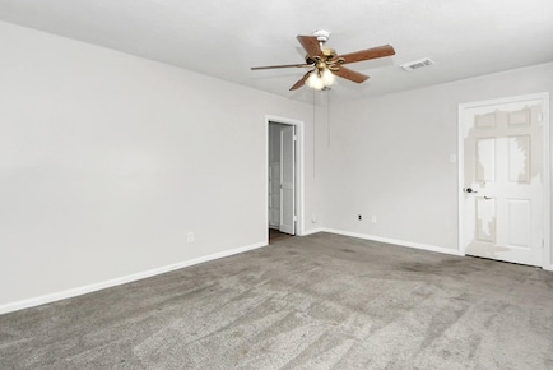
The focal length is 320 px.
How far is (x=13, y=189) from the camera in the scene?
2912mm

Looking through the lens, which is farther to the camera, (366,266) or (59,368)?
(366,266)

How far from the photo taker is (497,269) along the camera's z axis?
12.4 feet

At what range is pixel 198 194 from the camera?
4230 millimetres

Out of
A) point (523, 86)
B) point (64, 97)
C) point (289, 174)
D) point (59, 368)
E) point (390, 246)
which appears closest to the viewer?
point (59, 368)

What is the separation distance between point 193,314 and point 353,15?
9.13 feet

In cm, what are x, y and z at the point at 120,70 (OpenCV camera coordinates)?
(-164, -122, 346)

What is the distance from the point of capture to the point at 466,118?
14.0 feet

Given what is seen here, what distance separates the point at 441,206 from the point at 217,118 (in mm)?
3407

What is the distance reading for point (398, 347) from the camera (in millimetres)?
2226

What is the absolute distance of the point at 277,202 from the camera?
6346mm

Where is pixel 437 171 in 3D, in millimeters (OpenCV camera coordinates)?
(2356, -203, 4610)

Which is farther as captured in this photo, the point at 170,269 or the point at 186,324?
the point at 170,269

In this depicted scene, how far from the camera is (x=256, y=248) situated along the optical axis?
493cm

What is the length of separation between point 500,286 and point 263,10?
346cm

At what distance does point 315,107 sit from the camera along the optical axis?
5.91 m

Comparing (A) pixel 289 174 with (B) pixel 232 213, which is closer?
(B) pixel 232 213

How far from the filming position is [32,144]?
299 centimetres

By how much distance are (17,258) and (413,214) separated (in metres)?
4.79

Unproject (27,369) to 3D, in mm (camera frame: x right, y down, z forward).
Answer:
(-1508, 1113, 2108)

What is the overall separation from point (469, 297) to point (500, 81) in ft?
9.13

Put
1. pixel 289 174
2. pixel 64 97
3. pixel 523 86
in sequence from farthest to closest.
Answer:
1. pixel 289 174
2. pixel 523 86
3. pixel 64 97

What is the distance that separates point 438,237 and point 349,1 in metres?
3.64
